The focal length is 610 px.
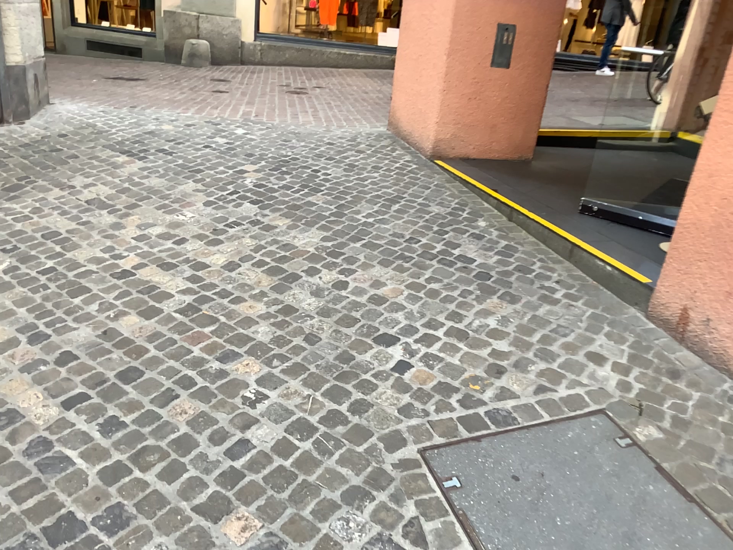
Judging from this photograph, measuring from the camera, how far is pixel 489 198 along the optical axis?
13.0 ft

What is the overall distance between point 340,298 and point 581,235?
1.38 meters

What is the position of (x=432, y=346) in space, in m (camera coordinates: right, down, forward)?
(0.29, 0.29, 2.49)

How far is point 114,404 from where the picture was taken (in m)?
2.09

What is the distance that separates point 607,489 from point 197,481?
1.23 meters

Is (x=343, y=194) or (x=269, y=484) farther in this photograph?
(x=343, y=194)

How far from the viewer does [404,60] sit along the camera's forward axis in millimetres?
4934

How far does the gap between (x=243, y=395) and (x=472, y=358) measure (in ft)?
2.98

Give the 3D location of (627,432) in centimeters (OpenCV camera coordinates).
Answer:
(91, 54, 207)

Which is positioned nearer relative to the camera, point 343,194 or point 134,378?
point 134,378

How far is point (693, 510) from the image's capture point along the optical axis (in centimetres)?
178

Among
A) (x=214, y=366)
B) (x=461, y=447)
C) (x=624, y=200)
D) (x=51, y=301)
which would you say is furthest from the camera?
(x=624, y=200)

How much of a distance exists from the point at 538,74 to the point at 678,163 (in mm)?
1219

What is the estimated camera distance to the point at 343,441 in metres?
1.97

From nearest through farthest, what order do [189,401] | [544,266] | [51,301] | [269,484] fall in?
[269,484]
[189,401]
[51,301]
[544,266]

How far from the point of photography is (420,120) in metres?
4.79

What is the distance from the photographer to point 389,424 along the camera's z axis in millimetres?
2059

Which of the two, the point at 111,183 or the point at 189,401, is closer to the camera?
the point at 189,401

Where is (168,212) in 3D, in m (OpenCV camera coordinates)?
(-1.13, -0.37, 3.59)

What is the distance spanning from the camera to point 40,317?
2551mm

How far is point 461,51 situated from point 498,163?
904mm

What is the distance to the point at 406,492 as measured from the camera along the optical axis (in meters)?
1.79

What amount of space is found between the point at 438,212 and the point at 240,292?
148 centimetres
